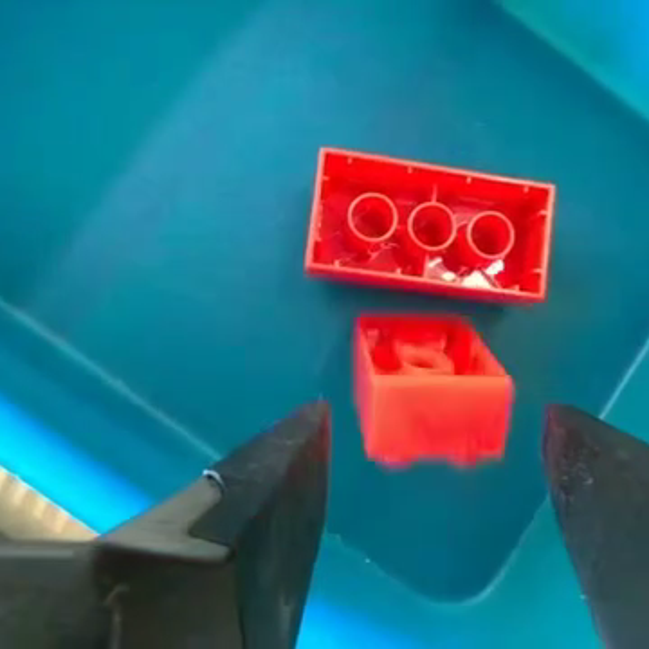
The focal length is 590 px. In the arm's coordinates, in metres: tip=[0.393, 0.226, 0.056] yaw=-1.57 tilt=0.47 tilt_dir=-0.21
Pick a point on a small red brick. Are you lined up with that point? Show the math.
Small red brick: pixel (431, 390)
Going straight down, the gripper lands at: (431, 427)
Gap right in the image ≈ 0.000 m
Gap up in the image ≈ 0.008 m
Image right, in the arm's axes = (cos(yaw), sin(yaw)) = (cos(-1.57), sin(-1.57)) = (0.001, -1.000)
Image up, in the arm's axes = (-sin(yaw), cos(yaw)) = (1.000, 0.001)
Move = gap right × image right + gap up × image up = 0.000 × (0.001, -1.000) + 0.008 × (1.000, 0.001) = (0.008, 0.000) m
Target = tip + move = (0.393, 0.226) + (0.008, 0.000) = (0.401, 0.226) m
Distance to move = √(0.008² + 0.000²) = 0.008 m
Lined up (within 0.02 m)? 0.008 < 0.02, so yes
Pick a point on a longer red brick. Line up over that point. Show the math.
Longer red brick: pixel (431, 228)
Going straight down, the gripper lands at: (431, 427)
Gap right in the image ≈ 0.005 m
Gap up in the image ≈ 0.052 m
Image right, in the arm's axes = (cos(yaw), sin(yaw)) = (cos(-1.57), sin(-1.57)) = (0.001, -1.000)
Image up, in the arm's axes = (-sin(yaw), cos(yaw)) = (1.000, 0.001)
Move = gap right × image right + gap up × image up = 0.005 × (0.001, -1.000) + 0.052 × (1.000, 0.001) = (0.052, -0.005) m
Target = tip + move = (0.393, 0.226) + (0.052, -0.005) = (0.445, 0.221) m
Distance to move = √(0.052² + (-0.005)²) = 0.052 m
Lined up to begin with (within 0.02 m)? 0.052 ≥ 0.02, so no
